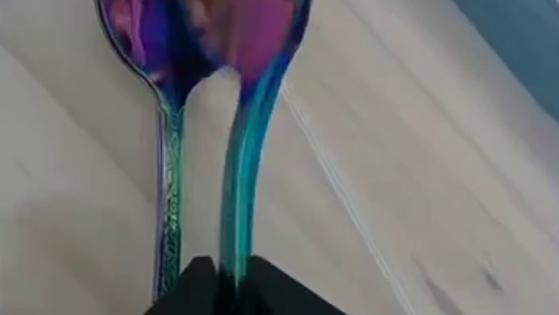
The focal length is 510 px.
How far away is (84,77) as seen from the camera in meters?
0.146

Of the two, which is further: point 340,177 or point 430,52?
point 430,52

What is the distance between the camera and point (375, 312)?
173mm

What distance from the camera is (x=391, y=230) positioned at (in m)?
0.180

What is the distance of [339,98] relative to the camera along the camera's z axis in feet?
0.593

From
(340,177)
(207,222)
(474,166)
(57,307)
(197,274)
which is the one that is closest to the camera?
(197,274)

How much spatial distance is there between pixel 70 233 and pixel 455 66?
5.87 inches

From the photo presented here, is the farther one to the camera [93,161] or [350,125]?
[350,125]

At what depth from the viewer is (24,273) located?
0.130 m

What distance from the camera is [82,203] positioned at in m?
0.140

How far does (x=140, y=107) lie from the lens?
0.498ft

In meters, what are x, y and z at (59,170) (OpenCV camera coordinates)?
(-0.063, 0.004, 0.139)

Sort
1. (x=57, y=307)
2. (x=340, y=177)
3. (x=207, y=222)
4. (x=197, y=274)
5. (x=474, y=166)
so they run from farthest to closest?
1. (x=474, y=166)
2. (x=340, y=177)
3. (x=207, y=222)
4. (x=57, y=307)
5. (x=197, y=274)

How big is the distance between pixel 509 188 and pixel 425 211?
0.038m

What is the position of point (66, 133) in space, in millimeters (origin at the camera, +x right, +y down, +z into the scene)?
(-62, -7, 142)

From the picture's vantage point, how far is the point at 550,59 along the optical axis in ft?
0.713

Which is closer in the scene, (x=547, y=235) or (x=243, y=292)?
(x=243, y=292)

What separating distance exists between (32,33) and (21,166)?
0.040 m

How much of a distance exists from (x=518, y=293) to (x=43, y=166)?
16.9 cm

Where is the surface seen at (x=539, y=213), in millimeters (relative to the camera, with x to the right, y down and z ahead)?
(94, 21, 207)

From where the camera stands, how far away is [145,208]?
14.7cm

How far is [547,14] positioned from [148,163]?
166 mm
